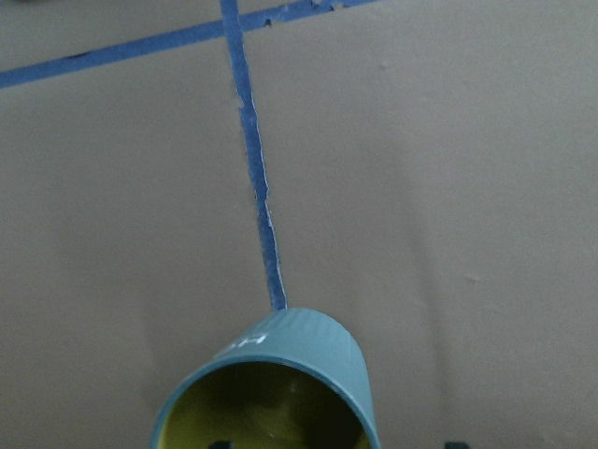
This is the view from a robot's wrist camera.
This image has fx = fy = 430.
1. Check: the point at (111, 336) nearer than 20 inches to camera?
yep
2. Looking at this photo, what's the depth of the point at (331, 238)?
9.5 inches
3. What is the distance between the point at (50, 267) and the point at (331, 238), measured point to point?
6.7 inches
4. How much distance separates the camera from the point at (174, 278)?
9.9 inches
